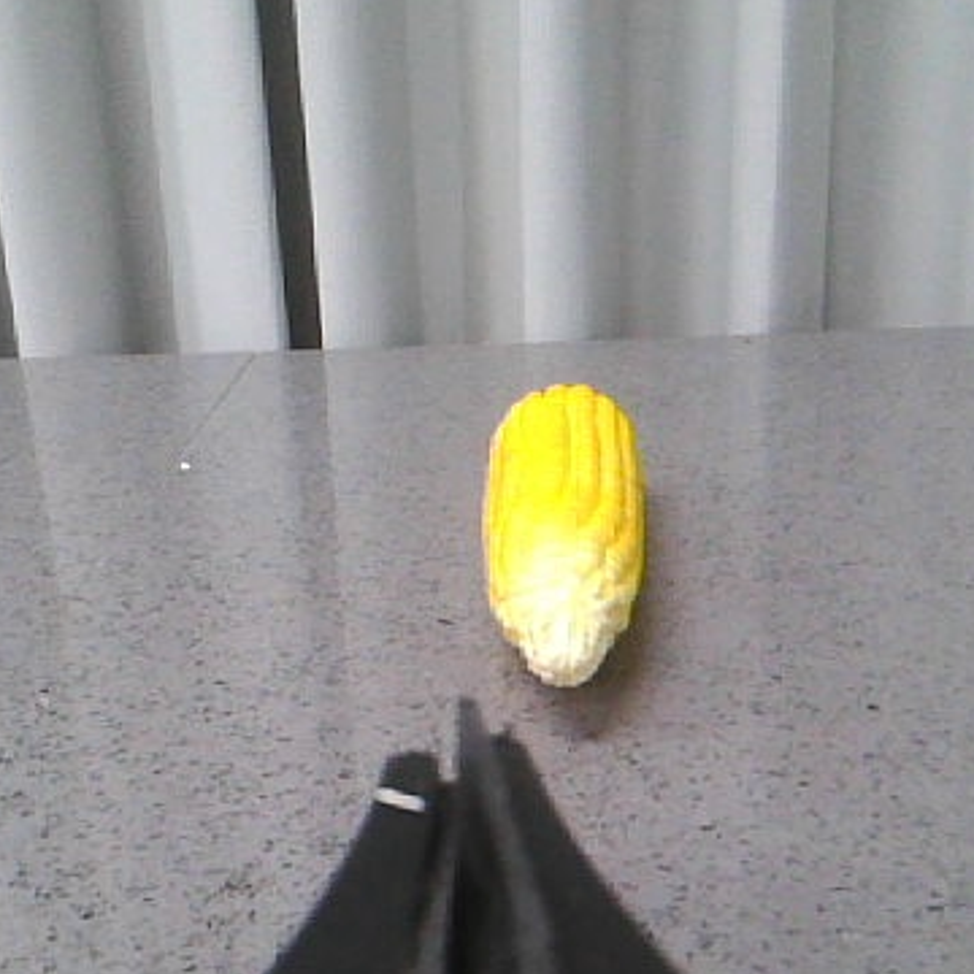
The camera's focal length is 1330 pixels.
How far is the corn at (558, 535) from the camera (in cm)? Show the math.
Real size ≈ 4.7 cm
Edges: (482, 535), (645, 535)
Apparent size = 645 - 482 = 163 px
Distance from the camera = focal length * real size / apparent size = 1330 * 4.7 / 163 = 38.3 cm
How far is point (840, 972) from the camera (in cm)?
25.4
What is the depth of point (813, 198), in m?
0.713
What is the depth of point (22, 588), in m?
0.446
